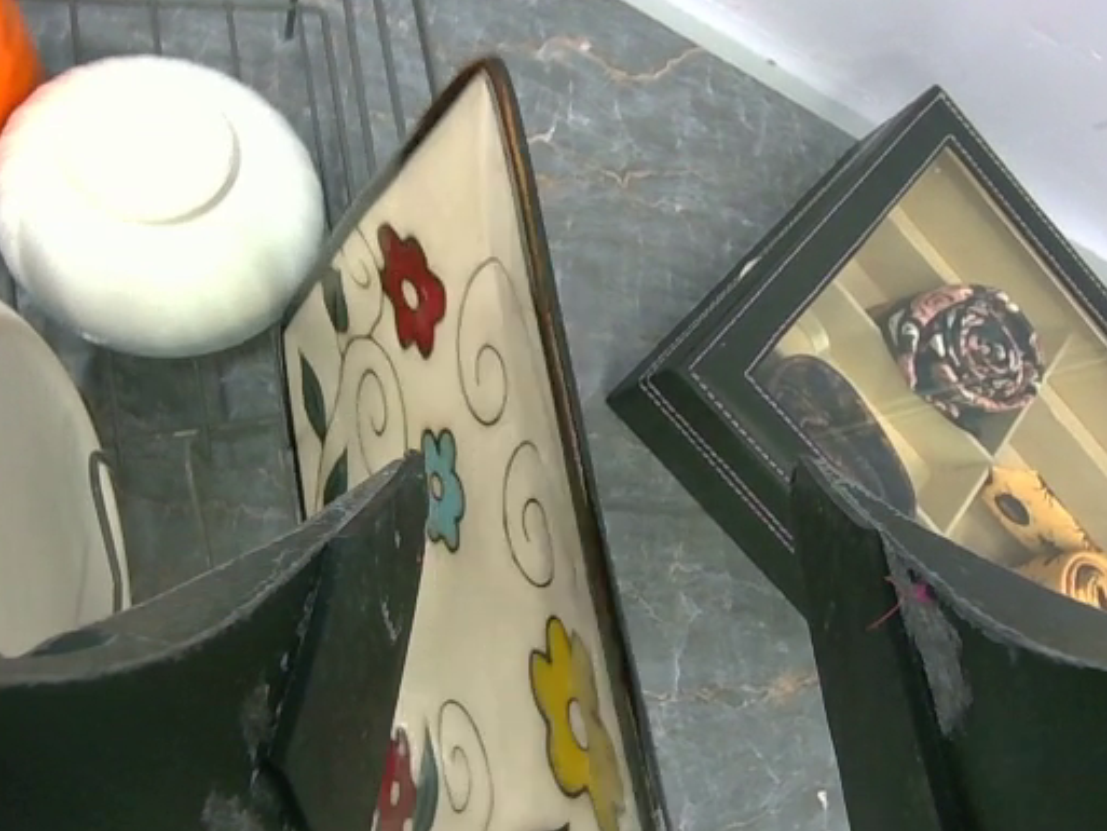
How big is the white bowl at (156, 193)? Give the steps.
Actual size ~ 10.8 cm
Opposite edges: (72, 326), (236, 80)
Apparent size = sqrt((236 - 72)**2 + (326 - 80)**2) = 296 px
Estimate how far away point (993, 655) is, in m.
0.071
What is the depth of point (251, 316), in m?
0.320
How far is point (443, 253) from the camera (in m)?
0.213
